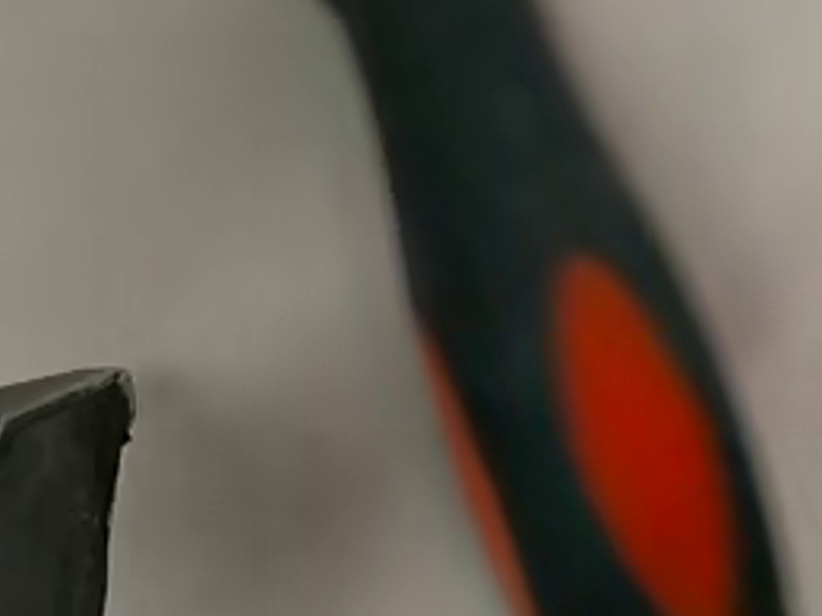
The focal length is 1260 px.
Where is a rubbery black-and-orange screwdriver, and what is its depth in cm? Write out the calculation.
Location: (545, 383)
Endpoints: (401, 228), (609, 155)
Apparent span = √((609 − 401)² + (228 − 155)²) = 220 px
Real span ≈ 1.9 cm
Depth = focal length × real span ÷ apparent span = 1260 × 1.9 ÷ 220 = 10.9 cm
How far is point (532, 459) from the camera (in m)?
0.102
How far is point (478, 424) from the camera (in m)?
0.104
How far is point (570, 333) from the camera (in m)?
0.102
